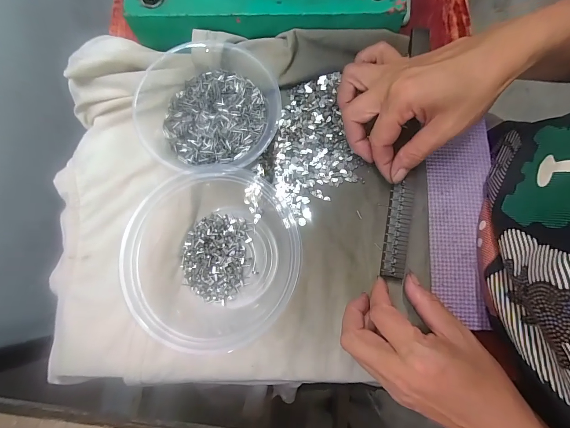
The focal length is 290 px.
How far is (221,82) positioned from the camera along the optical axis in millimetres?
275

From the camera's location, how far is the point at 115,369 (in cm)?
25.5

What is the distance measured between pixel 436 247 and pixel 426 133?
4.08 inches

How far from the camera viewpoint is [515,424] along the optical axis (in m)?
0.183

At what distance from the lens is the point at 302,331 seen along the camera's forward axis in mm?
251

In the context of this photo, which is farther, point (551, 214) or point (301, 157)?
point (301, 157)

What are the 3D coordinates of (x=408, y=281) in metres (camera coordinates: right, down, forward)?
(0.103, 0.056, 0.244)

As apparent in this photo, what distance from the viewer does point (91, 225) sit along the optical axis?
28.5cm

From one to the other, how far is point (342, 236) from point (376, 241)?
0.101ft

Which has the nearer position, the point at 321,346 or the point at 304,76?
the point at 321,346

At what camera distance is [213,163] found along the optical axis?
0.260 metres

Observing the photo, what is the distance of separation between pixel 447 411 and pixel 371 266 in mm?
112

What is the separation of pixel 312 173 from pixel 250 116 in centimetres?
7.8

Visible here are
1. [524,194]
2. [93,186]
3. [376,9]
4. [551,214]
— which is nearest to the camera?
[551,214]

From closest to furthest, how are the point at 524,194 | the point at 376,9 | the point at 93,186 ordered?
the point at 524,194
the point at 376,9
the point at 93,186

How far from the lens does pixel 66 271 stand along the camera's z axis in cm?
28.1

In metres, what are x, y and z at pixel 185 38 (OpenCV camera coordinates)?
(-0.099, -0.174, 0.293)

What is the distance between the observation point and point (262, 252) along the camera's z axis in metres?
0.269

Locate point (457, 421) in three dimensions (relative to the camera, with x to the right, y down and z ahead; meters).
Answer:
(0.113, 0.136, 0.193)

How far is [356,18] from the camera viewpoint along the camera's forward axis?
26.9 cm

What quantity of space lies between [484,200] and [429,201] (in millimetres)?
47

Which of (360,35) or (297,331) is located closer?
(297,331)

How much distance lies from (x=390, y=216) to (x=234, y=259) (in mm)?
146
